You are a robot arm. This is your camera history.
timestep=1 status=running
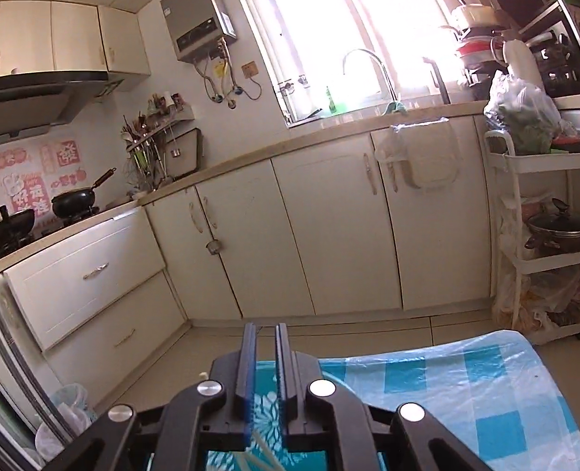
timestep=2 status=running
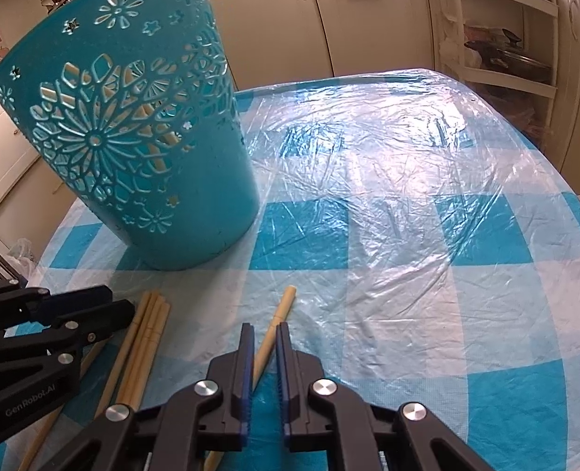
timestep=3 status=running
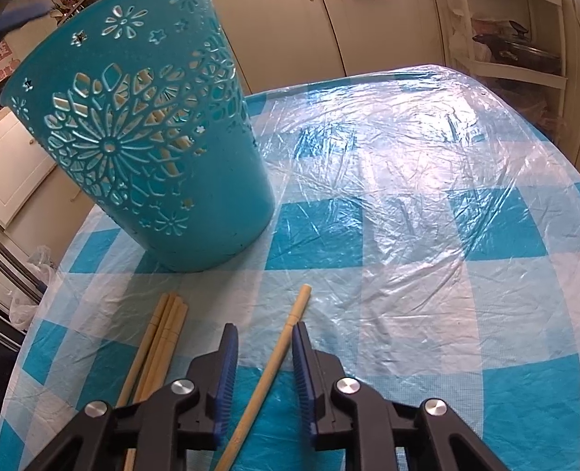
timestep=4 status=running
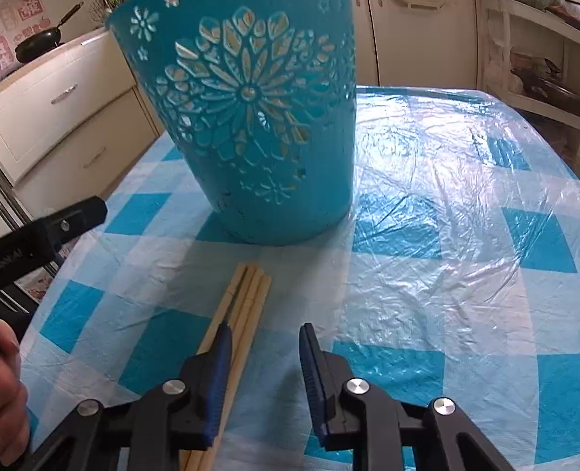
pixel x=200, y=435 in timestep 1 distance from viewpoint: 6.0cm.
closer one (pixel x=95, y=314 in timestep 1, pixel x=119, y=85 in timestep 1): Pixel x=95, y=314 in timestep 1.
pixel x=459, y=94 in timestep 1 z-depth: 113.4cm.
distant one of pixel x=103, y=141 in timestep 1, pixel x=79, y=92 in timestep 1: Pixel x=103, y=141 in timestep 1.
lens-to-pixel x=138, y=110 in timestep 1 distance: 166.2cm.
